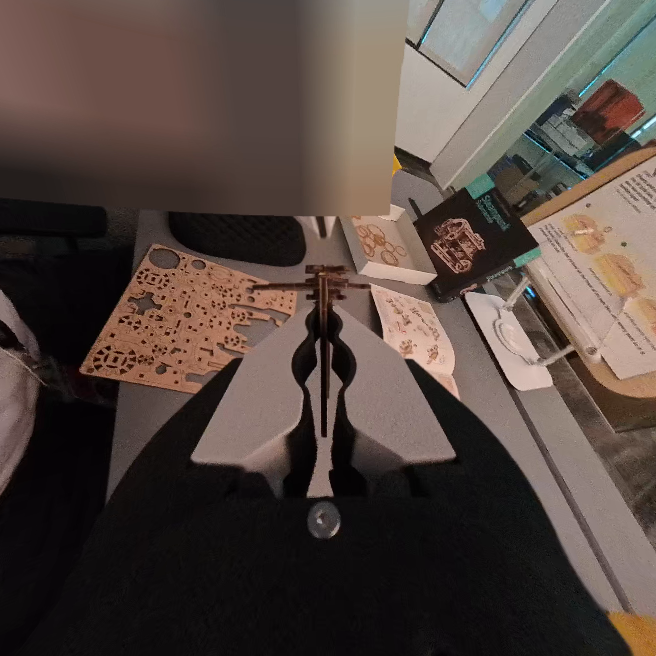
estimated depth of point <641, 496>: 182.2 centimetres.
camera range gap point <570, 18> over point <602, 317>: 183.9 centimetres.
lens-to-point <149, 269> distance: 30.5 centimetres.
